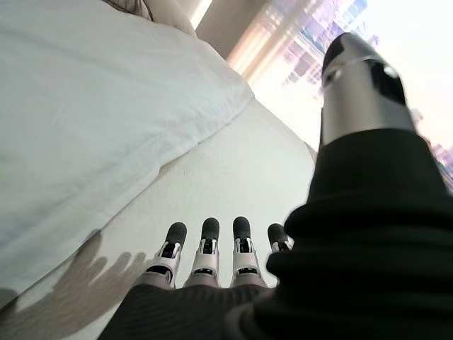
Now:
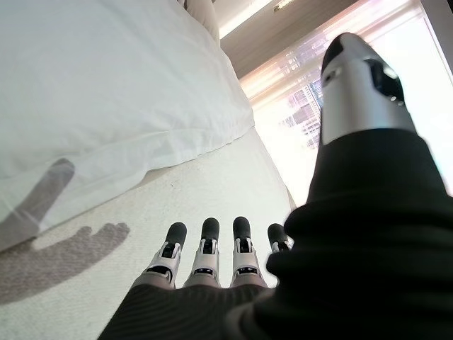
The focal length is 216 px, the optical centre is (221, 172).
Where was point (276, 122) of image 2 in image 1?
[279, 84]
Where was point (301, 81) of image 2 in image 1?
[290, 31]
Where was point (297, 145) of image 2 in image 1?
[309, 98]
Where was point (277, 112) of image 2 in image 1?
[276, 73]
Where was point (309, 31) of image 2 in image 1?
out of view
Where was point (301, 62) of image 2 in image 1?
[283, 13]
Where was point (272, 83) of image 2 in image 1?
[262, 46]
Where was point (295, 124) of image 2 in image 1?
[299, 77]
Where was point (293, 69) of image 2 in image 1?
[278, 24]
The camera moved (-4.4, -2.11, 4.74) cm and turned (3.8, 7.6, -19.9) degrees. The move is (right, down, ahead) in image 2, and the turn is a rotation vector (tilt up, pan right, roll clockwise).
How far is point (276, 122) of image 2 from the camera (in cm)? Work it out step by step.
Same point in image 1: (279, 84)
Lens distortion: small
With the camera's turn undone = (279, 84) rotated by (-3.8, -7.6, 19.9) degrees = (271, 121)
Shift in x = 271 − 276 = -5 px, too small to triangulate
Estimated depth ≈ 236.7 cm
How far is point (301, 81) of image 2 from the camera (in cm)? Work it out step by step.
Same point in image 1: (290, 31)
Lens distortion: small
With the camera's turn undone = (290, 31) rotated by (-3.8, -7.6, 19.9) degrees = (296, 80)
Shift in x = 296 − 301 = -5 px, too small to triangulate
Estimated depth ≈ 216.0 cm
